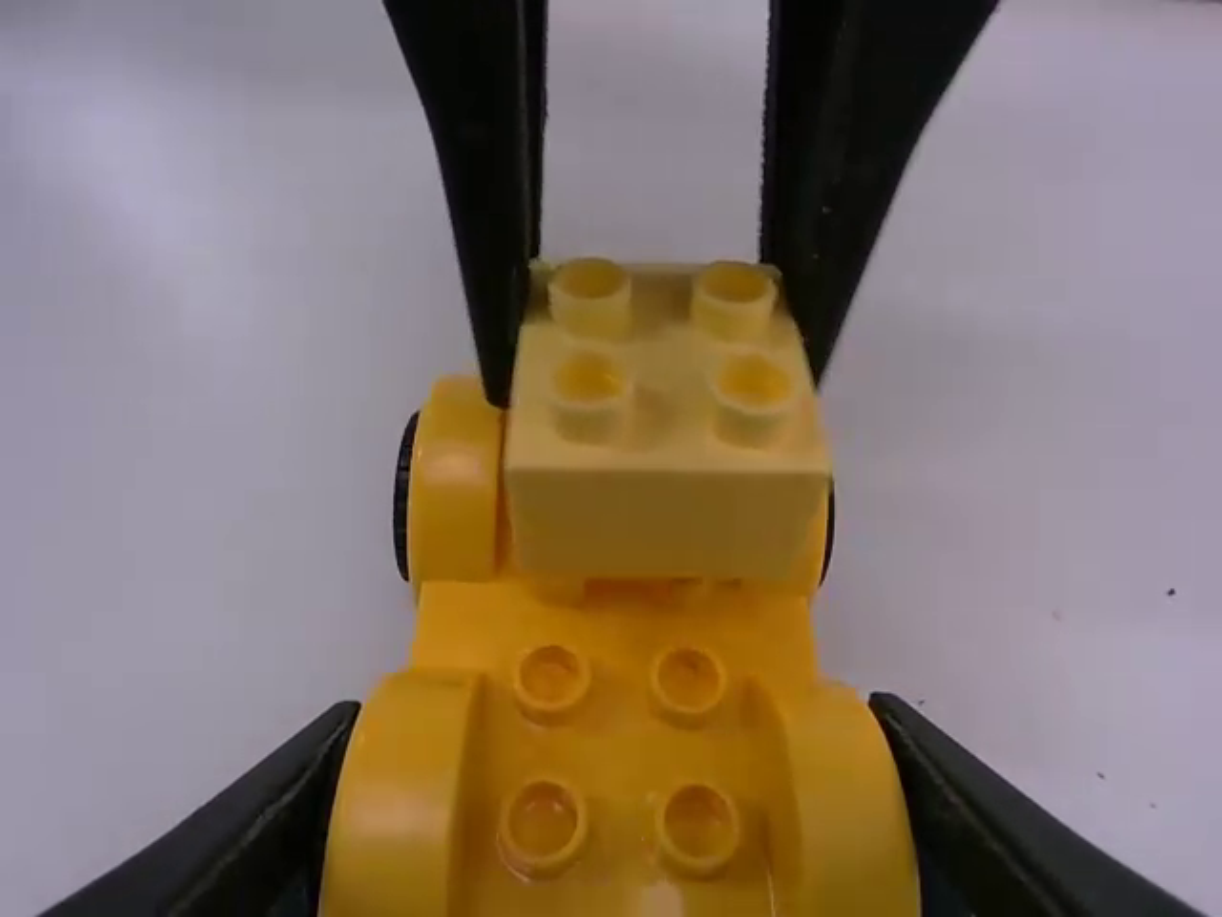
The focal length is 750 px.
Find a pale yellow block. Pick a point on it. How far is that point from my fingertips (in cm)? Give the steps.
Where the fingertips would meet: at (618, 742), depth ≈ 9.5 cm
Pale yellow block: at (669, 488), depth ≈ 7.6 cm
Forward = object depth - fingertip depth = 7.6 - 9.5 = -1.9 cm
Right of the fingertips ≈ 0.5 cm
Down from the fingertips ≈ -3.3 cm
Distance = √(forward² + right² + down²) = √((-1.9)² + 0.5² + (-3.3)²) = 3.8 cm
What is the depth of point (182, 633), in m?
0.112
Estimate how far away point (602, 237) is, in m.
0.180
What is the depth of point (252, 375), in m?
0.146
